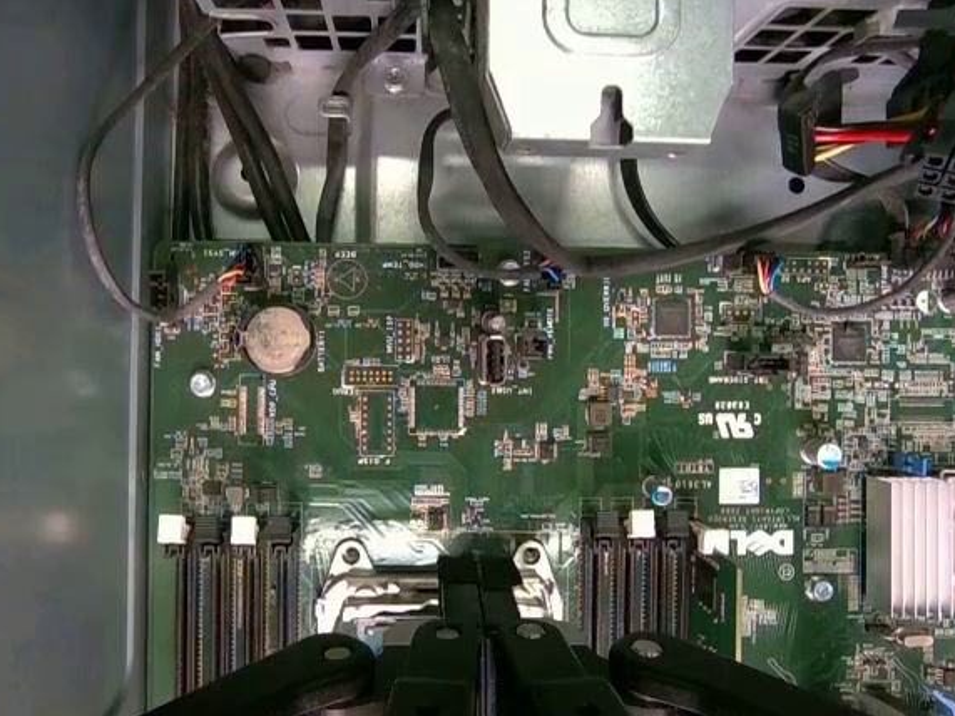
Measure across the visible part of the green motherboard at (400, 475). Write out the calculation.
Actual size ~ 22.5 cm
Endpoints: (151, 472), (863, 483)
Size in pixels = sqrt((863 - 151)**2 + (483 - 472)**2) = 712 px
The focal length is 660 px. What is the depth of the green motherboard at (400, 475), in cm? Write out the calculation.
Depth = focal length * actual size / size in pixels = 660 * 22.5 / 712 = 20.9 cm
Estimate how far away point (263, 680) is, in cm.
9.6
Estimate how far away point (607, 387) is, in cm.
20.7
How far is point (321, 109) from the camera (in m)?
0.215
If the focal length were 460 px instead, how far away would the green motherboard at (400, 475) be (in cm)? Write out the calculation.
Depth = focal length * actual size / size in pixels = 460 * 22.5 / 712 = 14.5 cm
